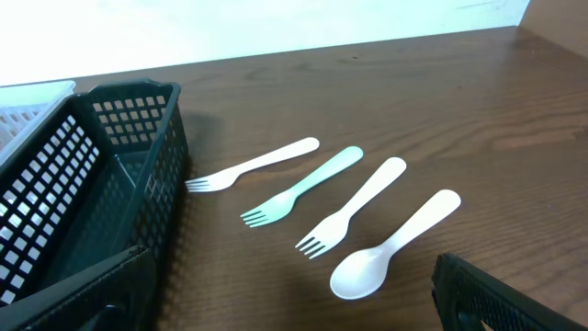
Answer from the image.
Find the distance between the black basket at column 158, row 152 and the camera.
around 9.8 inches
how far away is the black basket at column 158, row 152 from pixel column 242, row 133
around 6.2 inches
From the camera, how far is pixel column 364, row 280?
around 9.2 inches
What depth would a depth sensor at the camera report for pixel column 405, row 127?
around 14.9 inches
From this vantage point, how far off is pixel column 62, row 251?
around 10.8 inches
